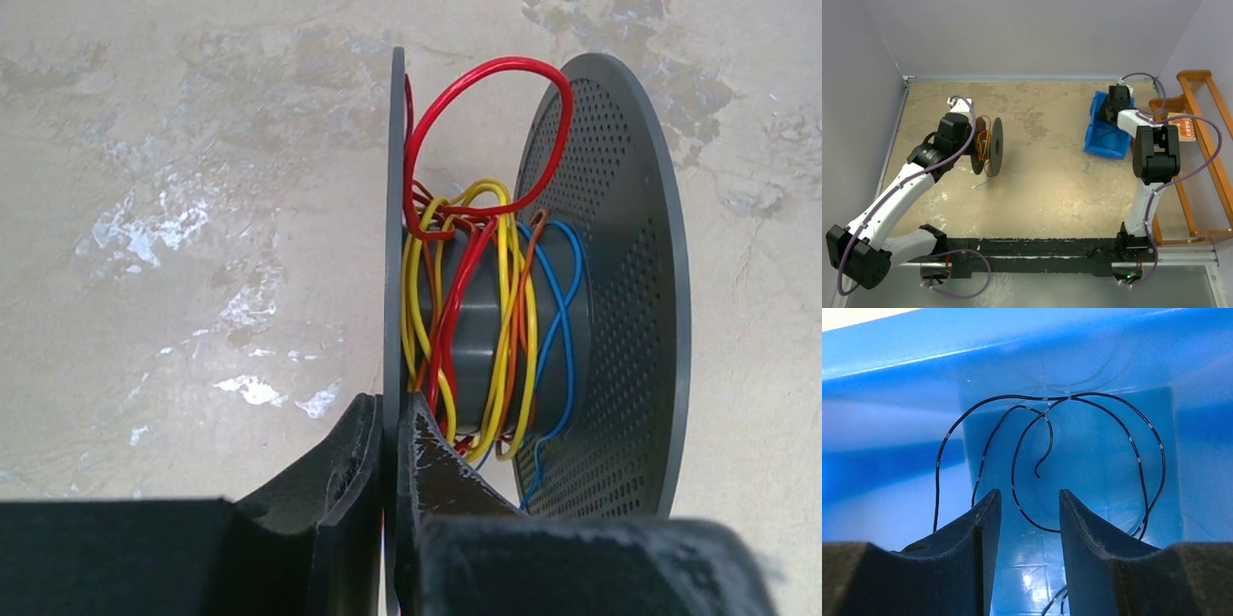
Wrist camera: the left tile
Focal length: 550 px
Check if the spot at pixel x=181, y=416 is closer to camera than the spool near x=615, y=281. Answer: no
Determine the additional camera distance of the spot at pixel x=441, y=55 over the hub near x=484, y=328. (in metres) Answer: 0.186
Estimate the camera's range to the spot at pixel x=603, y=371. (in metres) Answer: 0.171
Of the spot at pixel x=605, y=74 and the spot at pixel x=762, y=462, which is a longer way from the camera? Answer: spot at pixel x=762, y=462
